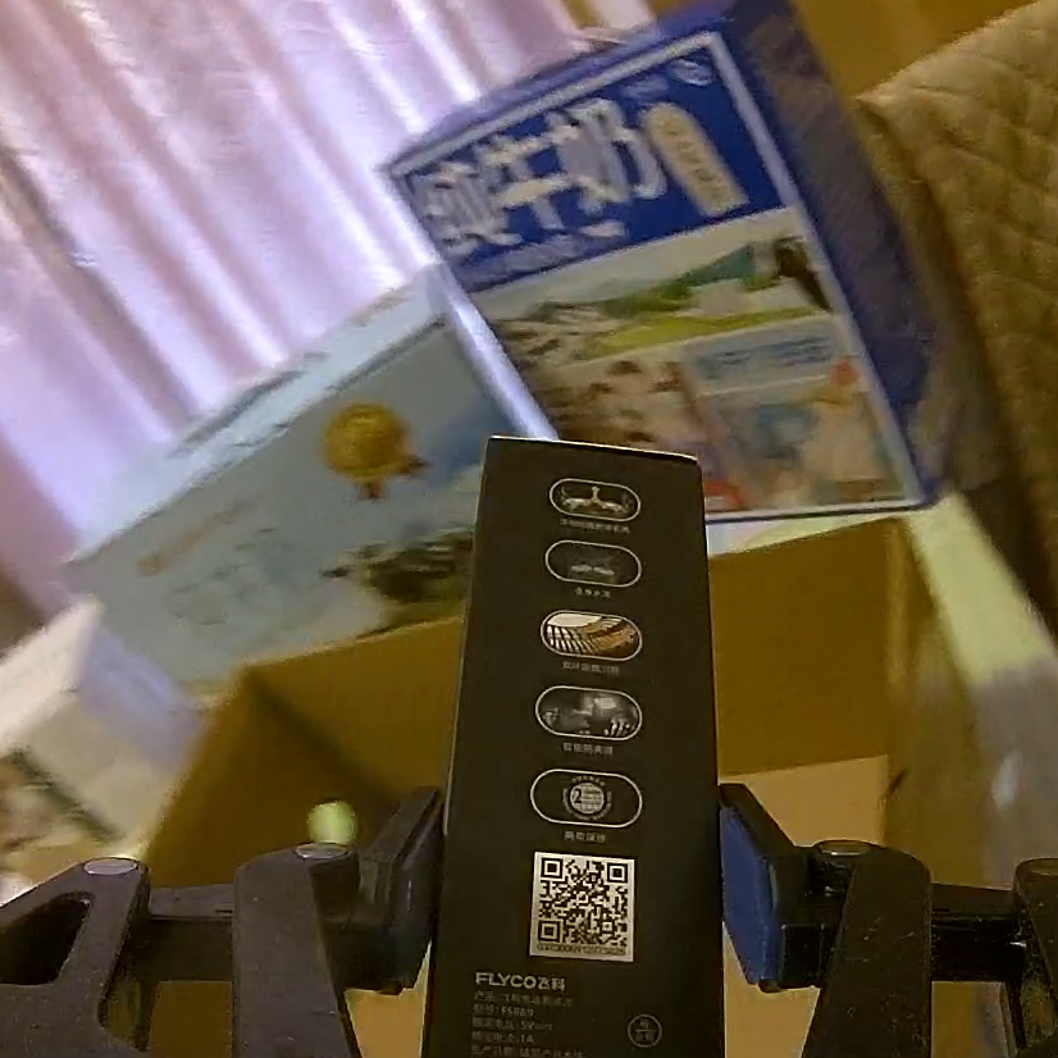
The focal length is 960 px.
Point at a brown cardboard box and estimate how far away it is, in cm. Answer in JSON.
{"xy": [840, 707], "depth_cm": 38.8}
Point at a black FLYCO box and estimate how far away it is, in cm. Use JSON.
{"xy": [578, 956], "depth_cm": 11.1}
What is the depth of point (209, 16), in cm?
113.4
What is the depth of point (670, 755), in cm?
12.8
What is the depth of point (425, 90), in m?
1.229
